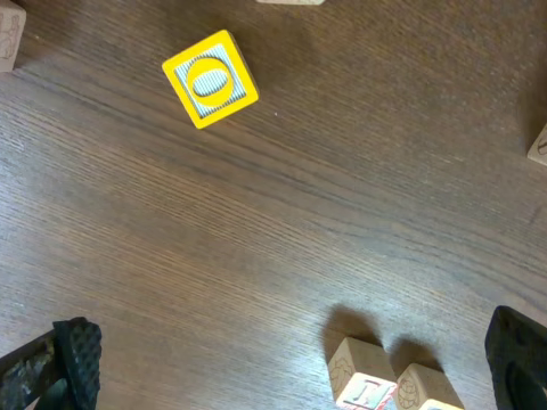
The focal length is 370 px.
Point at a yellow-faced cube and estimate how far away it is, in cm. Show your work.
Location: (206, 72)
Edges: (193, 45), (231, 113)
Apparent span = sqrt((231 - 193)**2 + (113 - 45)**2) = 78 px
Real span ~ 3.0 cm
Distance from the camera = focal length * real span / apparent span = 370 * 3.0 / 78 = 14.2 cm
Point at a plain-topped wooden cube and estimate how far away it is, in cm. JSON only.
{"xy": [426, 393], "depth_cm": 23.1}
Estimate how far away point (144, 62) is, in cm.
17.6
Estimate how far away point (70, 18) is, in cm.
16.7
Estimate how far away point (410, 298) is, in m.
0.23
